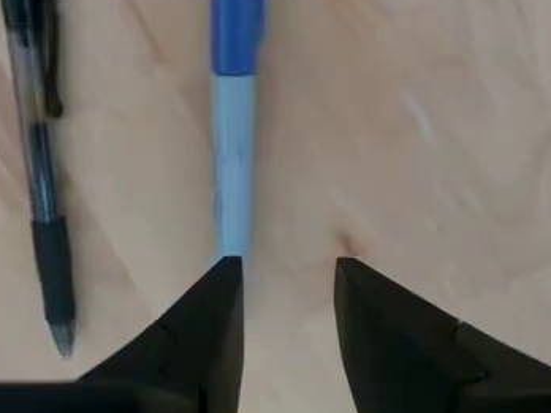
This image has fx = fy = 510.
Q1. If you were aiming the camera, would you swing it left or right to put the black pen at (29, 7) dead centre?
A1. Left.

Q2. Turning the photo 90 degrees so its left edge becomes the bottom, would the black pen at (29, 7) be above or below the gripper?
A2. Below.

